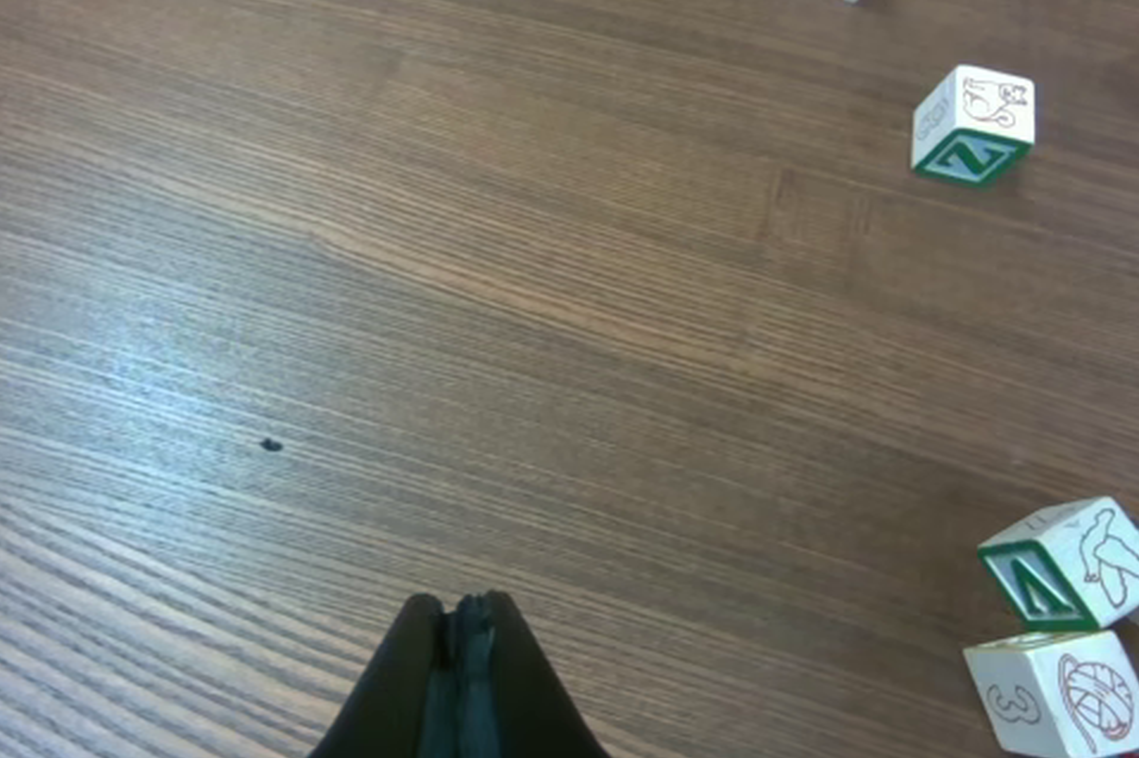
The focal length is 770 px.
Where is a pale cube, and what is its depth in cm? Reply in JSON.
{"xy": [973, 119], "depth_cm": 28.4}
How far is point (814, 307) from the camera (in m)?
0.288
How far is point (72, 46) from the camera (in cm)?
31.8
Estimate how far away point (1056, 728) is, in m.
0.212
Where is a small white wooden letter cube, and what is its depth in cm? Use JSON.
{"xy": [1059, 687], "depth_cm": 21.5}
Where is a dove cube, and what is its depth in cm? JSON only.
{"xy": [1078, 571], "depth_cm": 22.6}
